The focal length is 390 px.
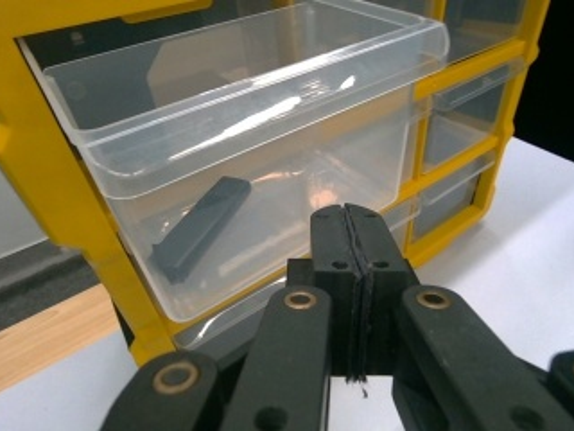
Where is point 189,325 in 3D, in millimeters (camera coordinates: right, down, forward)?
(-65, 74, 263)

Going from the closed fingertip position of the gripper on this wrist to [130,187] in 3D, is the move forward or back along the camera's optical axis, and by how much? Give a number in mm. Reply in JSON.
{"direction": "back", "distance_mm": 27}

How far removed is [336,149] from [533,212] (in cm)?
43.9

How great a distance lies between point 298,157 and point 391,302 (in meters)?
0.066

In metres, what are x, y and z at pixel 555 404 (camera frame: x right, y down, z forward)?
(0.035, 0.024, 0.048)

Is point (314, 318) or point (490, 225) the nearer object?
point (314, 318)

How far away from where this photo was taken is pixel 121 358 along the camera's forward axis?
0.374 metres

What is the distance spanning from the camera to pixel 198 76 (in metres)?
0.164

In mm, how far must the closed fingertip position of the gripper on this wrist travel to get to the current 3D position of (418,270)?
335

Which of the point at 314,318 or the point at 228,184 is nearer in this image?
the point at 314,318

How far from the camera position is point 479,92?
314mm

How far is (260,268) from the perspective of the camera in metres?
0.143

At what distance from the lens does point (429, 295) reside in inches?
2.94

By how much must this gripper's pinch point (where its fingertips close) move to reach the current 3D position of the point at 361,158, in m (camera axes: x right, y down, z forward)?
(0.015, -0.029, 0.037)

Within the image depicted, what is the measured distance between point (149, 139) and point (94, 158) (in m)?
0.012

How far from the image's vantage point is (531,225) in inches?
17.87

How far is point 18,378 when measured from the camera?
390 mm

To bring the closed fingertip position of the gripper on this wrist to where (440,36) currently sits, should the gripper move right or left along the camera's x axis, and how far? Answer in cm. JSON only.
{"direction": "right", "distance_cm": 3.6}

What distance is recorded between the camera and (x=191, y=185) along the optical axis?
11.3 centimetres

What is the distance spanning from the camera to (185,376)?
0.059 m

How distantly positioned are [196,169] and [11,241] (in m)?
1.508

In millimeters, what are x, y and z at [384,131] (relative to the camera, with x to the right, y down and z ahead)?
(38, -32, 148)

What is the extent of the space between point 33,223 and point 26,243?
8.1 cm

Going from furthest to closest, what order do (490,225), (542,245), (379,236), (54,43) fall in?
(490,225), (542,245), (54,43), (379,236)

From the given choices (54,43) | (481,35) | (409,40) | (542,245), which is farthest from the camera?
(542,245)

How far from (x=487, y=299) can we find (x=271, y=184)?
34.0 cm
